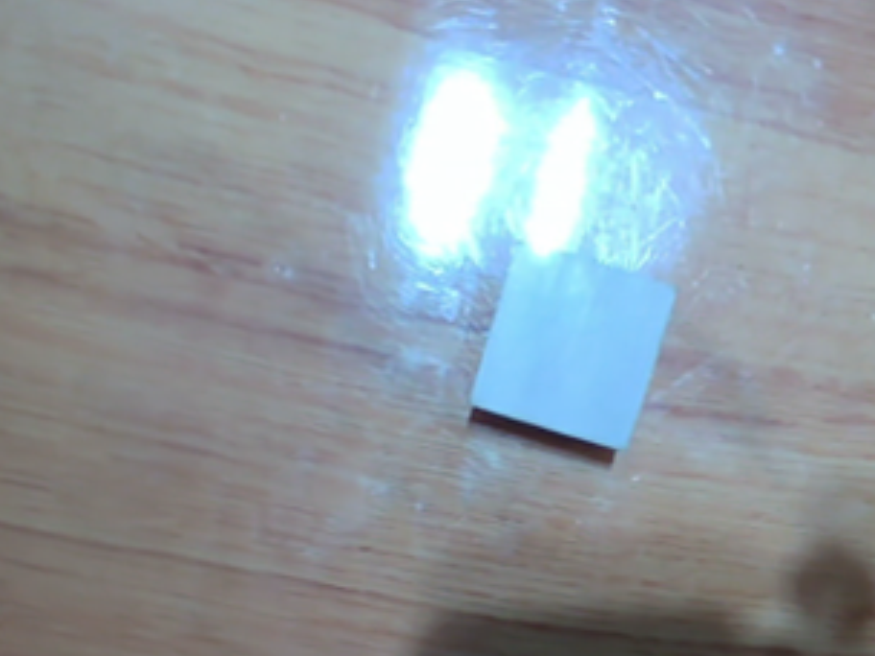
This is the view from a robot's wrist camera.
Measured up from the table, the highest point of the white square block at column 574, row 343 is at 4.5 cm.
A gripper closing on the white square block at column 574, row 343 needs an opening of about 4.8 cm.
